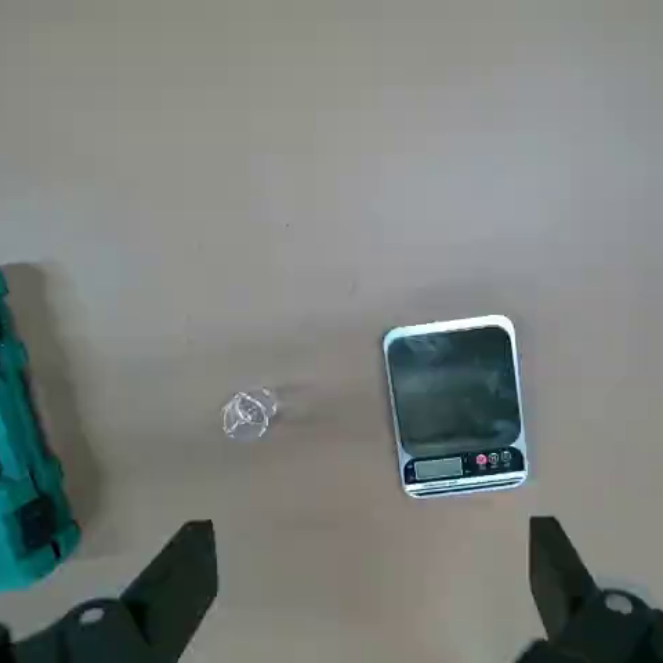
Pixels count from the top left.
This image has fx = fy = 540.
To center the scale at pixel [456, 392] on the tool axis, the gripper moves 62 millimeters to the right and 62 millimeters down.
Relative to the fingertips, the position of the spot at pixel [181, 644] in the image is lower.
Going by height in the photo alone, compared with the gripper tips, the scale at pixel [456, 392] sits higher.
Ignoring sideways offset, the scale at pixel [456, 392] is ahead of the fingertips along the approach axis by 436 millimeters.
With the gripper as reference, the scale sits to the right.
